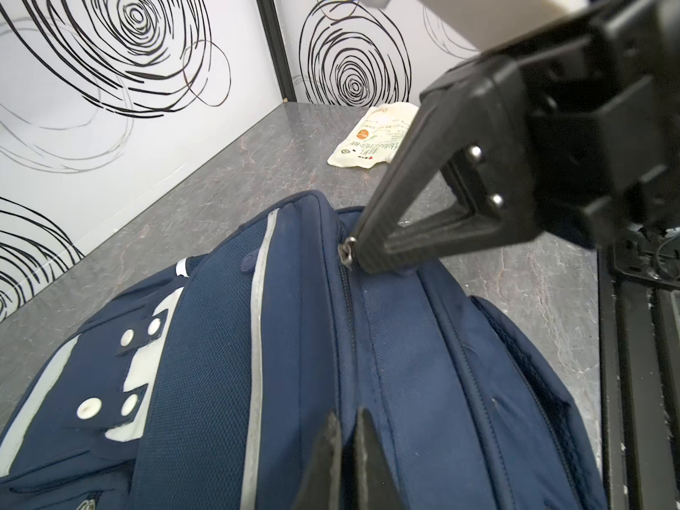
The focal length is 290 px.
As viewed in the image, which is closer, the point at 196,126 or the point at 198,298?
the point at 198,298

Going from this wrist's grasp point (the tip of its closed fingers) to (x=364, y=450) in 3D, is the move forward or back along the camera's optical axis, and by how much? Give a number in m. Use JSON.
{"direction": "back", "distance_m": 0.022}

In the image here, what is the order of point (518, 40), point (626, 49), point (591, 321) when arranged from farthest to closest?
point (591, 321), point (518, 40), point (626, 49)

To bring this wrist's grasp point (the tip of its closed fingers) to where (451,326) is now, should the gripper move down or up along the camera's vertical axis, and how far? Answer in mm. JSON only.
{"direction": "up", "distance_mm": 21}

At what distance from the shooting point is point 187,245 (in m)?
0.47

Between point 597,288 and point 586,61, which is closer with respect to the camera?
point 586,61

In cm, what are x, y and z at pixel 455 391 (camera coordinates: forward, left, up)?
(10.9, -4.5, -5.0)

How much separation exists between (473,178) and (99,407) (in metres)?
0.31

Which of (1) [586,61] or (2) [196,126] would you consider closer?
(1) [586,61]

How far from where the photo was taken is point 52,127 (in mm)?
463

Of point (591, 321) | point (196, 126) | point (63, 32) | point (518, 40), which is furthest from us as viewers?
point (196, 126)

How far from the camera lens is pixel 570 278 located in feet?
1.04

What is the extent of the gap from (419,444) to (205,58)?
0.78m

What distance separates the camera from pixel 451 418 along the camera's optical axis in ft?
0.34

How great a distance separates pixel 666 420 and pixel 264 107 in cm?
89.8

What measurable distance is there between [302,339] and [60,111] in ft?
1.96

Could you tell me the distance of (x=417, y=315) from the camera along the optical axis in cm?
12.9

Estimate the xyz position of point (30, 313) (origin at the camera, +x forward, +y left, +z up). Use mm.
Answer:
(427, 450, -80)

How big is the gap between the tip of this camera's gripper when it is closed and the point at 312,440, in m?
0.02

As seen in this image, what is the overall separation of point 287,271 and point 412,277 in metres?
0.07

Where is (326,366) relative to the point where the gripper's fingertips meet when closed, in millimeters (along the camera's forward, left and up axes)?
(13, 7, 13)

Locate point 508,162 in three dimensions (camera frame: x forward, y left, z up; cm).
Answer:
(10.6, -6.4, 3.3)

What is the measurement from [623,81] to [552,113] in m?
0.02

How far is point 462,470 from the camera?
0.307ft

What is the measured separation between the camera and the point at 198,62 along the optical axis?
2.047 feet

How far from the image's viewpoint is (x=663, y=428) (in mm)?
221

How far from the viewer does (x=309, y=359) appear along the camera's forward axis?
0.386 feet
